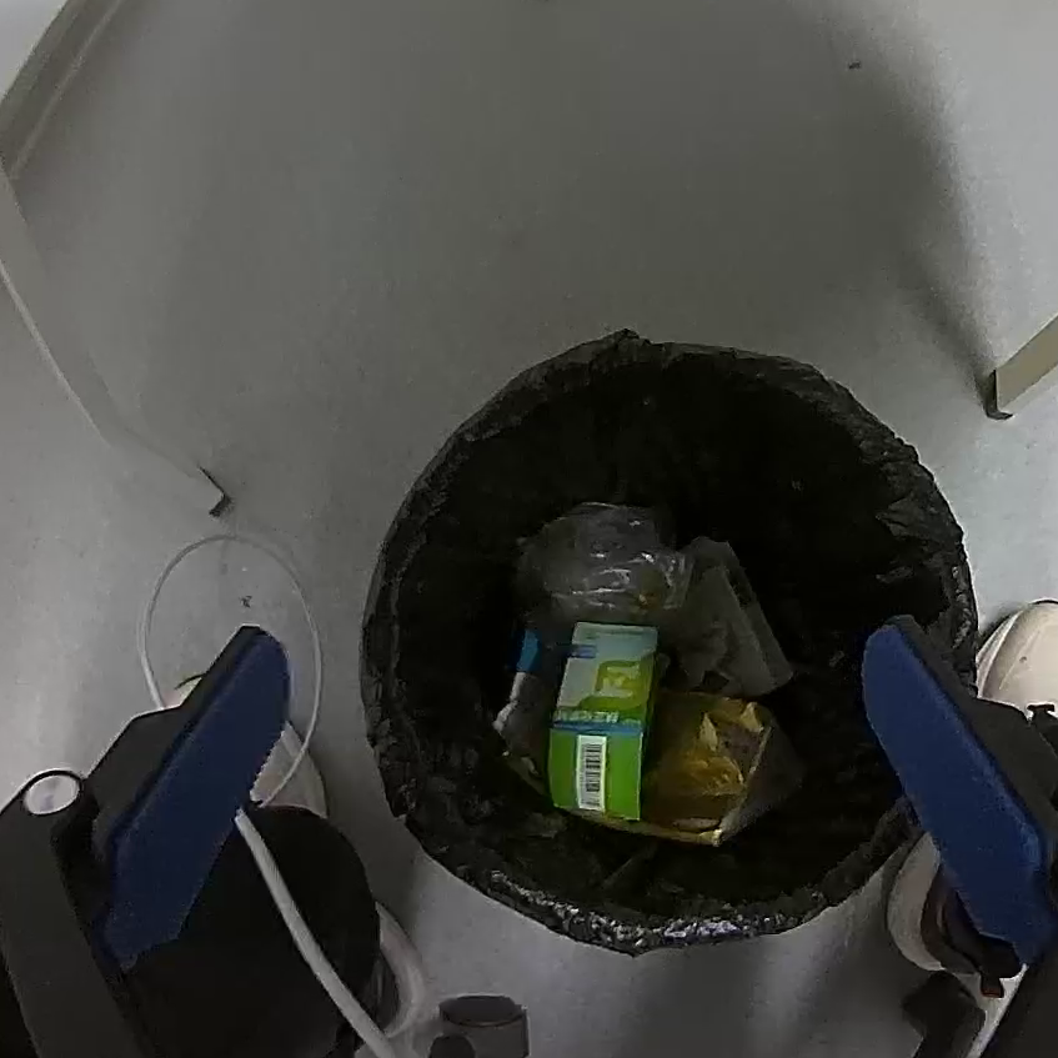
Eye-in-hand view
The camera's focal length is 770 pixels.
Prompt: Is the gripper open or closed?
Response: It is open.

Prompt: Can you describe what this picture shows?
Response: An open gripper with blue pads is above a black-lined bin holding a green box, clear plastic and a shiny yellow wrapper, on a pale grey floor.

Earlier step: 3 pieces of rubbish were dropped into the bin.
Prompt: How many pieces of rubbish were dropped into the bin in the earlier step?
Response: In the earlier step, 3 pieces of rubbish were dropped into the bin.

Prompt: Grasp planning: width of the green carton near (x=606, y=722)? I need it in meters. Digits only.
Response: 0.05

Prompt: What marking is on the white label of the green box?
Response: The white label has a barcode made of dark lines.

